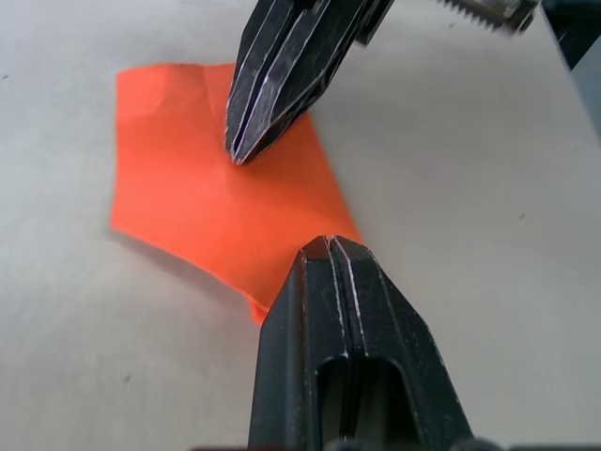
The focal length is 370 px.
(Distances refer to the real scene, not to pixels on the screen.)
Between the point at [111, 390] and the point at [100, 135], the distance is 7.7 cm.
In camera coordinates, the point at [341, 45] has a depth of 10.7 cm.
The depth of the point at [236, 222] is 10.3 cm.
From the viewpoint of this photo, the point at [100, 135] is 11.7 cm away.
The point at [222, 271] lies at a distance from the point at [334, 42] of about 7.1 cm.
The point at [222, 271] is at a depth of 9.1 cm.
